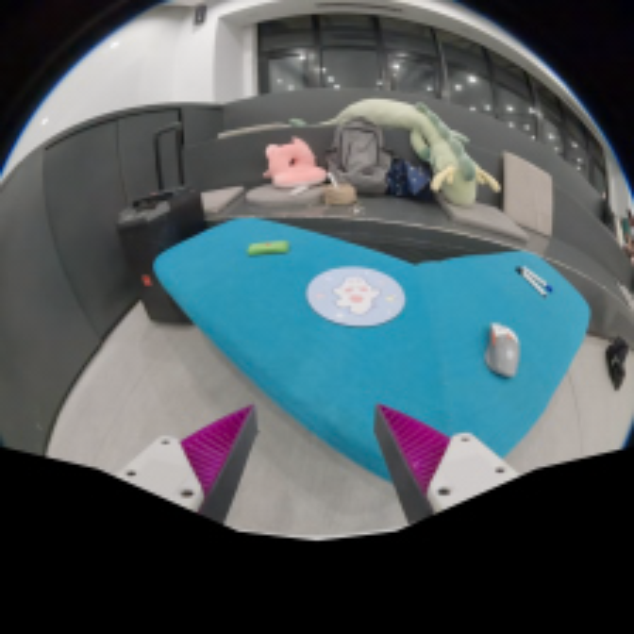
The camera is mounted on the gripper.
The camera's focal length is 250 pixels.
Taking depth into account, point column 208, row 440 and the small grey computer mouse located at column 505, row 346 are 429mm apart.
The camera sees the small grey computer mouse located at column 505, row 346 at a depth of 323mm.
Point column 335, row 366 appears at a camera distance of 370mm.
